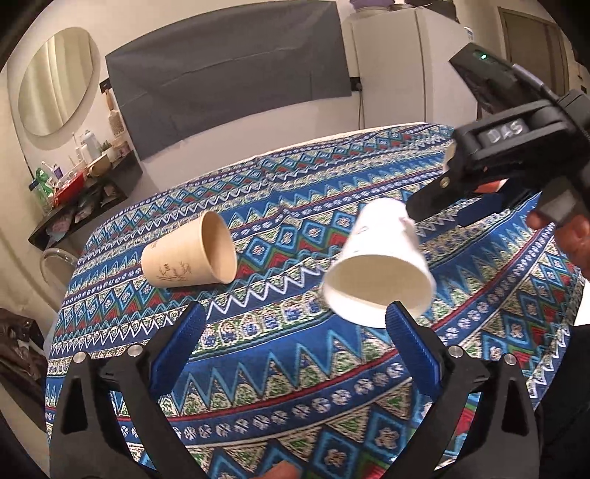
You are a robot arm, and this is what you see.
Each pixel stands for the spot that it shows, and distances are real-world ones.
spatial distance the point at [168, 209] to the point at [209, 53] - 86.3 cm
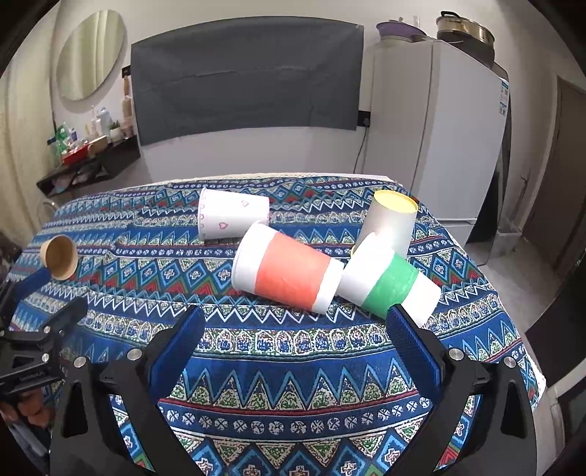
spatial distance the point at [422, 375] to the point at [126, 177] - 147.8 cm
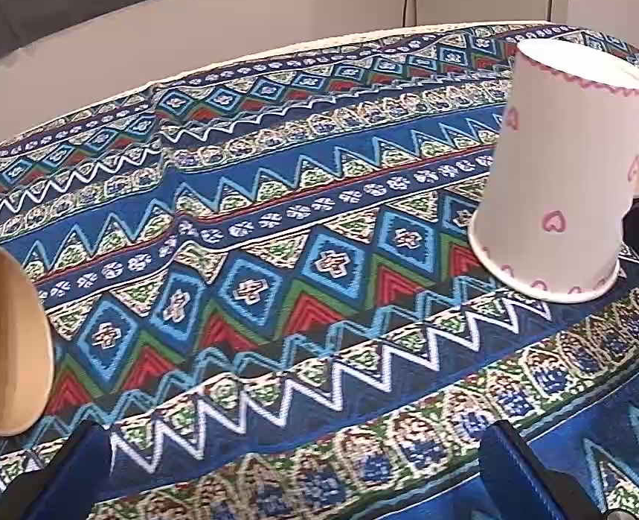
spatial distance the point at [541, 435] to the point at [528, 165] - 9.4 cm
